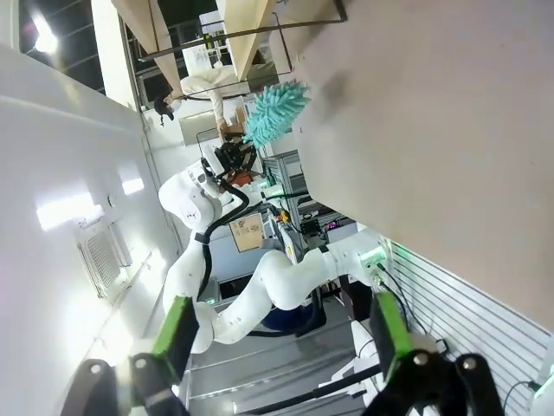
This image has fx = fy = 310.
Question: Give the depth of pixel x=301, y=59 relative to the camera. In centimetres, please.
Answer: Maybe 76.1 cm.

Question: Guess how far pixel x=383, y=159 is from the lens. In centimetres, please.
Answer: Depth: 53.6 cm.

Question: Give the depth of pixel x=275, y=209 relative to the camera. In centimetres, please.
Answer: 286.5 cm from the camera.

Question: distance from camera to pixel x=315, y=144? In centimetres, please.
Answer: Estimated at 88.2 cm.

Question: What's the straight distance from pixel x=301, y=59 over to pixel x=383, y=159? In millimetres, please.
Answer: Around 406 mm, point to point.

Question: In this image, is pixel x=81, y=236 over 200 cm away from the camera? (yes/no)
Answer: Yes

